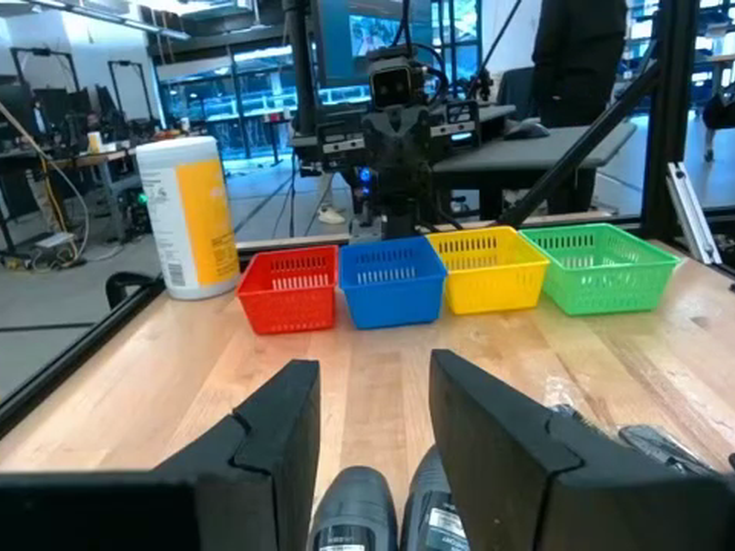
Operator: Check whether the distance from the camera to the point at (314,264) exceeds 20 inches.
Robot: Yes
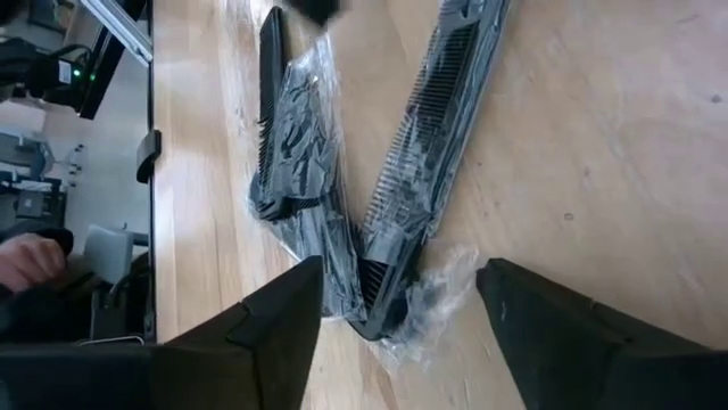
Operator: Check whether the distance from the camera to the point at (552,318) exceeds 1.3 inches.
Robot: Yes
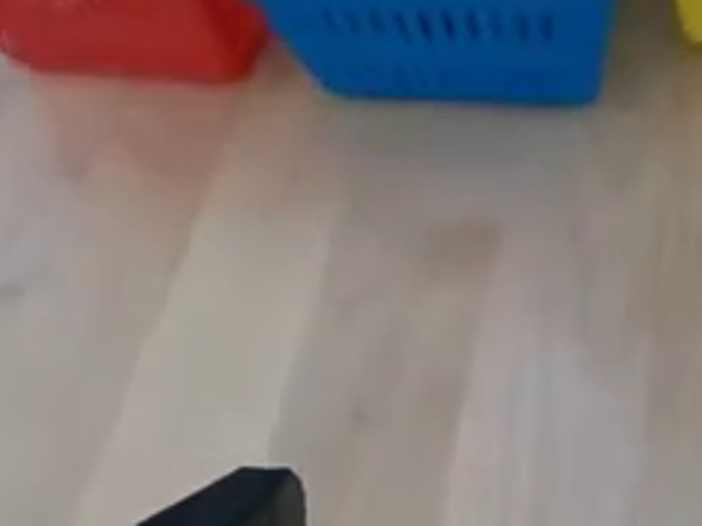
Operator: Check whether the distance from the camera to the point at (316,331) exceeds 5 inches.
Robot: Yes
